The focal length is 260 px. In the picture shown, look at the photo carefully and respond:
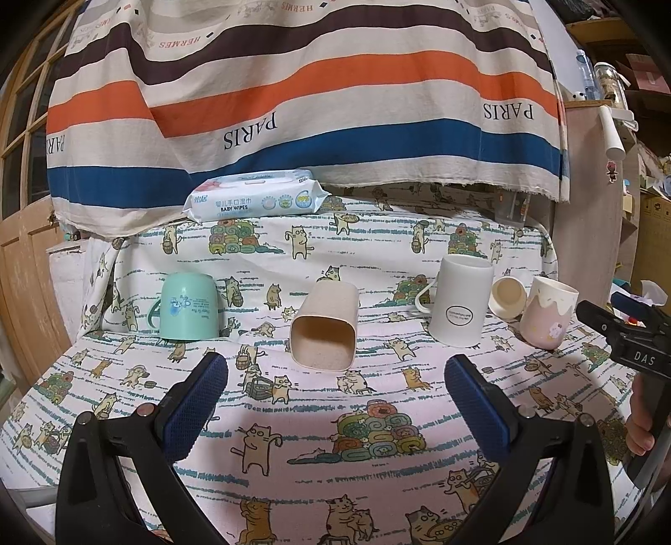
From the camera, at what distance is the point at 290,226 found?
1.207 ft

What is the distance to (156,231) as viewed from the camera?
12.80 inches

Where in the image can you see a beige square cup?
[325, 325]

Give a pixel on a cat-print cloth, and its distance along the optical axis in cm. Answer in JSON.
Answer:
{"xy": [335, 439], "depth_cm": 18.2}

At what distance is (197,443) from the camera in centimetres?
16.0

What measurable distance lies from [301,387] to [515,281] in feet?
1.318

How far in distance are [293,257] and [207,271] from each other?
0.136 m

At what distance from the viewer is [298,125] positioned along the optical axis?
0.382 meters

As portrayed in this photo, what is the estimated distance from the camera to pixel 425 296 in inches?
18.05

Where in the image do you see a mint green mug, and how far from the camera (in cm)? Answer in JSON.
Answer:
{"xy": [188, 308], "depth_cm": 29.3}

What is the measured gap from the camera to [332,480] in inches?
5.71

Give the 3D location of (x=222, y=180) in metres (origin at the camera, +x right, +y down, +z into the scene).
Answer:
(-0.183, -0.162, 0.371)

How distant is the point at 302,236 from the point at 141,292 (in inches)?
11.42

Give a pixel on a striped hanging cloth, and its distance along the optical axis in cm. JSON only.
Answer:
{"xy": [293, 84], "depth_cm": 35.0}

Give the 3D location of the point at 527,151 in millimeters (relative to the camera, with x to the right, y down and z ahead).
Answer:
(366, -244, 340)

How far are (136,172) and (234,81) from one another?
0.719ft

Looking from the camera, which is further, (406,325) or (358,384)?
(406,325)

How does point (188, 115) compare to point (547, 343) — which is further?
point (188, 115)

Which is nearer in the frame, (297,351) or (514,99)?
(297,351)

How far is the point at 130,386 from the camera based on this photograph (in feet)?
0.679

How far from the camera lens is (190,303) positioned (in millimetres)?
296

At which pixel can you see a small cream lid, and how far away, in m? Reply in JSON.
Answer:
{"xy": [508, 295], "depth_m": 0.421}
